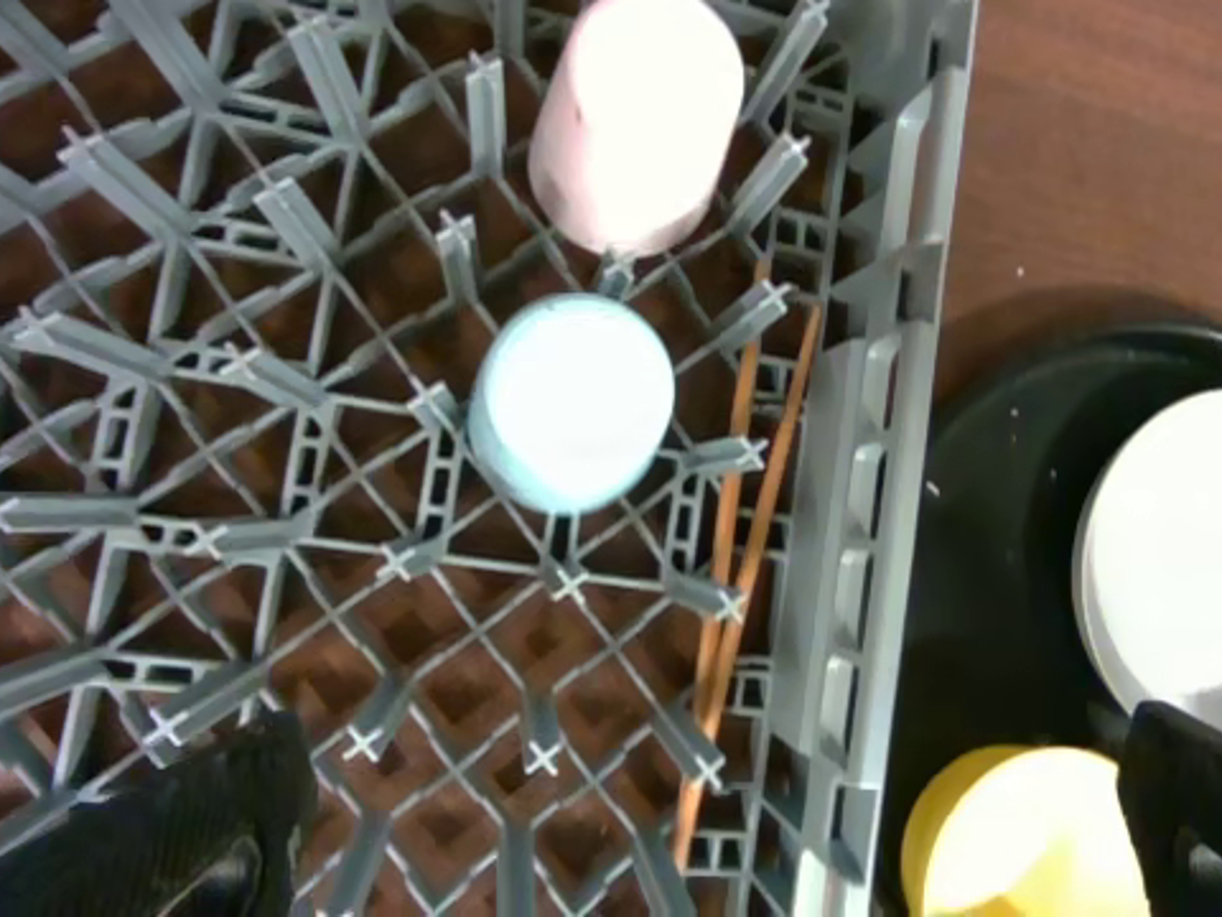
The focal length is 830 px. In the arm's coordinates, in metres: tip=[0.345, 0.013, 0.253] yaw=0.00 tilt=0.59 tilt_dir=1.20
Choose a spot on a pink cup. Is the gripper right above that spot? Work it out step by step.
Pink cup: at (640, 105)
Where the gripper would land: (575, 595)
Offset right in the image ≈ 0.009 m
Offset up in the image ≈ 0.158 m
Image right, in the arm's axes = (cos(yaw), sin(yaw)) = (cos(0.00), sin(0.00)) = (1.000, 0.000)
Image up, in the arm's axes = (-sin(yaw), cos(yaw)) = (0.000, 1.000)
Move = offset right × image right + offset up × image up = 0.009 × (1.000, 0.000) + 0.158 × (0.000, 1.000) = (0.009, 0.158) m
New position = tip + move = (0.345, 0.013) + (0.009, 0.158) = (0.354, 0.171) m
Length of the move = √(0.009² + 0.158²) = 0.158 m
Lined up (within 0.02 m)? 0.158 ≥ 0.02, so no
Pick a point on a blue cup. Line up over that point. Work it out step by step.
Blue cup: at (574, 403)
Where the gripper would land: (575, 595)
Offset right in the image ≈ -0.008 m
Offset up in the image ≈ 0.063 m
Image right, in the arm's axes = (cos(yaw), sin(yaw)) = (cos(0.00), sin(0.00)) = (1.000, 0.000)
Image up, in the arm's axes = (-sin(yaw), cos(yaw)) = (0.000, 1.000)
Move = offset right × image right + offset up × image up = -0.008 × (1.000, 0.000) + 0.063 × (0.000, 1.000) = (-0.008, 0.063) m
New position = tip + move = (0.345, 0.013) + (-0.008, 0.063) = (0.337, 0.076) m
Length of the move = √((-0.008)² + 0.063²) = 0.064 m
Lined up already (within 0.02 m)? 0.064 ≥ 0.02, so no
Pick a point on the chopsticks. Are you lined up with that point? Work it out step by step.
Chopsticks: at (759, 543)
Where the gripper would land: (575, 595)
Offset right in the image ≈ 0.075 m
Offset up in the image ≈ 0.021 m
Image right, in the arm's axes = (cos(yaw), sin(yaw)) = (cos(0.00), sin(0.00)) = (1.000, 0.000)
Image up, in the arm's axes = (-sin(yaw), cos(yaw)) = (0.000, 1.000)
Move = offset right × image right + offset up × image up = 0.075 × (1.000, 0.000) + 0.021 × (0.000, 1.000) = (0.075, 0.021) m
New position = tip + move = (0.345, 0.013) + (0.075, 0.021) = (0.420, 0.034) m
Length of the move = √(0.075² + 0.021²) = 0.078 m
Lined up (within 0.02 m)? 0.078 ≥ 0.02, so no
